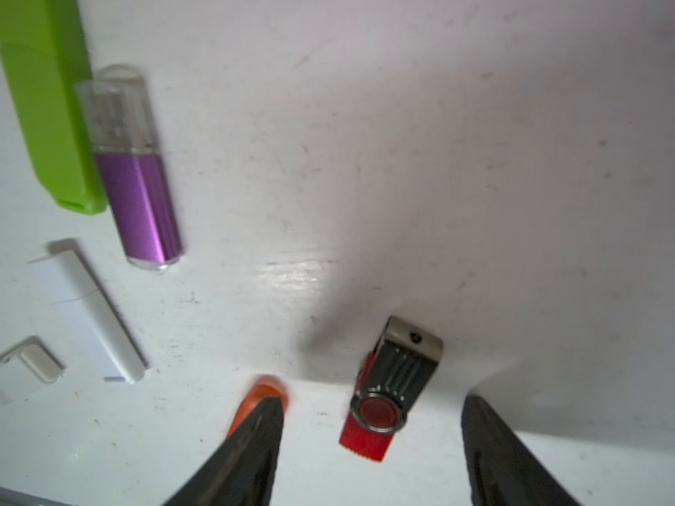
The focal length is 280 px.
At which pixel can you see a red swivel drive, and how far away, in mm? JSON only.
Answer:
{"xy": [391, 385], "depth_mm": 85}

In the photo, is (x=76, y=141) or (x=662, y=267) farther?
(x=76, y=141)

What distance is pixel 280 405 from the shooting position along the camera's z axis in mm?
99

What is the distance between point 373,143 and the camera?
69 millimetres

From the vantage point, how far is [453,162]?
6.5 cm

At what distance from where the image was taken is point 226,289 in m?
0.100

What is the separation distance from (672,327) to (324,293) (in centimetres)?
9.3

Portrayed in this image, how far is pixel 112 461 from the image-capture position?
0.590 ft

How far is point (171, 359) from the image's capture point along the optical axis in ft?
0.407

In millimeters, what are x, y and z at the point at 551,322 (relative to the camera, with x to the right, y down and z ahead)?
(59, 18, 73)

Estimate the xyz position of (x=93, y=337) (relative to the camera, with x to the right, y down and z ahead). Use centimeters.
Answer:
(-9.4, 3.0, 12.0)

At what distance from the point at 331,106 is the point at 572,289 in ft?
0.245

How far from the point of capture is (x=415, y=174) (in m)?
0.069

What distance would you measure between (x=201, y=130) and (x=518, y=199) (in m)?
0.084

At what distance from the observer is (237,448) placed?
7.5cm

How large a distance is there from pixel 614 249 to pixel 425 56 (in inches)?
2.41

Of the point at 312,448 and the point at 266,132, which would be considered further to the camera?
the point at 312,448

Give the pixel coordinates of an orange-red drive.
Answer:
[265, 388]

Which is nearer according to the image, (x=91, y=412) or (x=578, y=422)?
(x=578, y=422)
